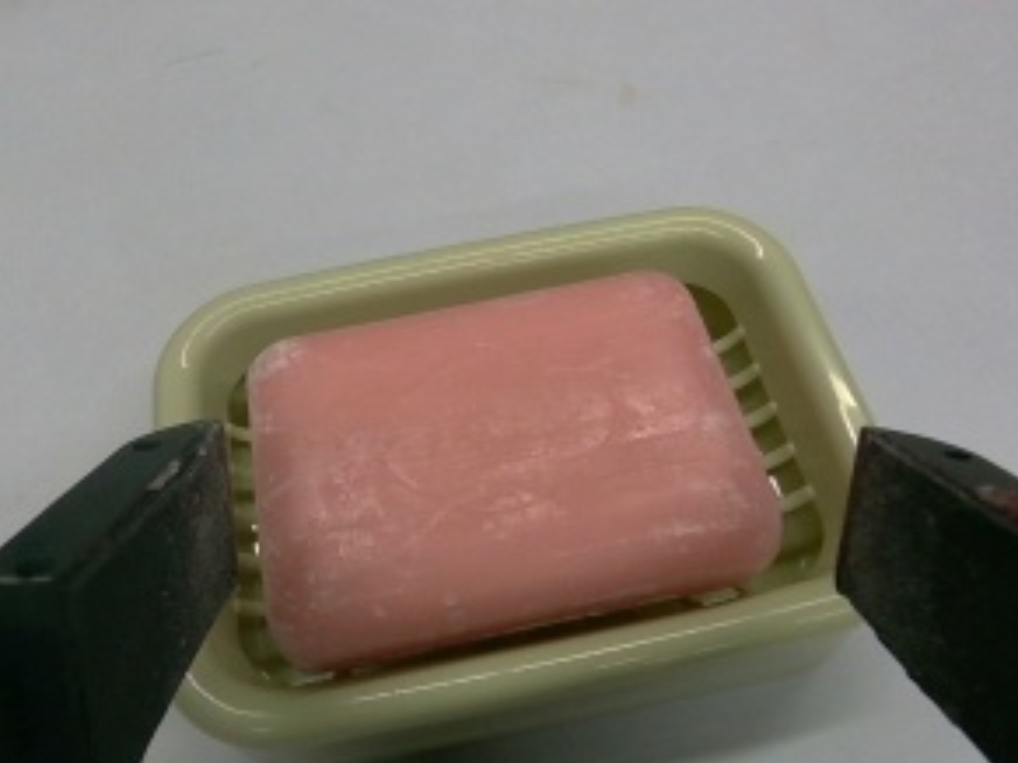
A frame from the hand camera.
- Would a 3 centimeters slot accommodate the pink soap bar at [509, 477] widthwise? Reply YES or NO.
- NO
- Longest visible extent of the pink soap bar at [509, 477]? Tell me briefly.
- 7 centimeters end to end.
